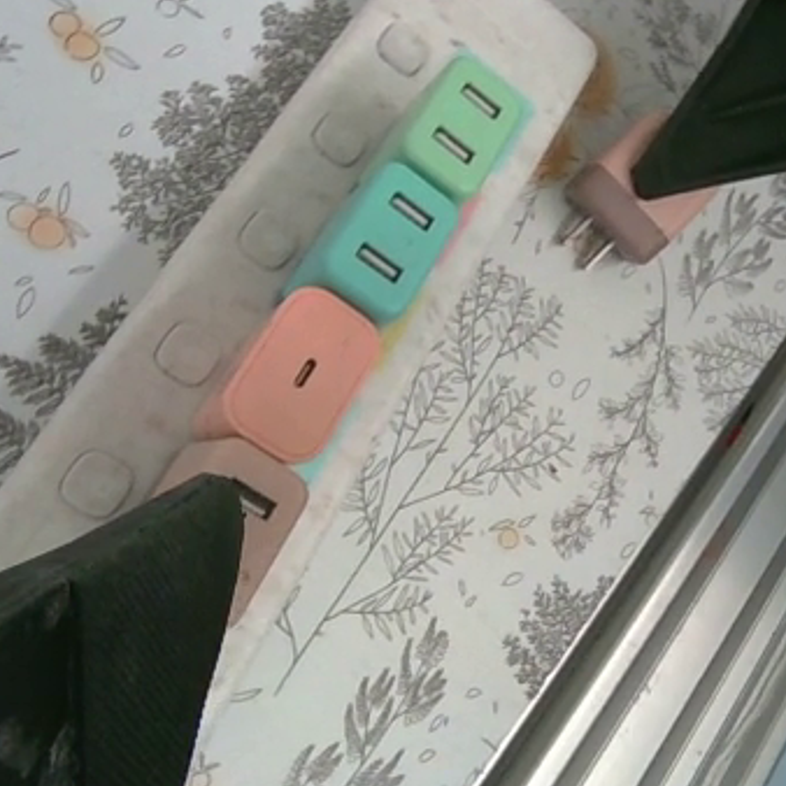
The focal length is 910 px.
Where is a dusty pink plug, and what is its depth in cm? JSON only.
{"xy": [624, 226], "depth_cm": 33.7}
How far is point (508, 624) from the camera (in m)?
0.32
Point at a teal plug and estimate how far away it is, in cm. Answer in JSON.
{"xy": [375, 249], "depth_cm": 23.2}
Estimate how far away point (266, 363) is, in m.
0.22
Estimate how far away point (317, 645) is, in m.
0.28
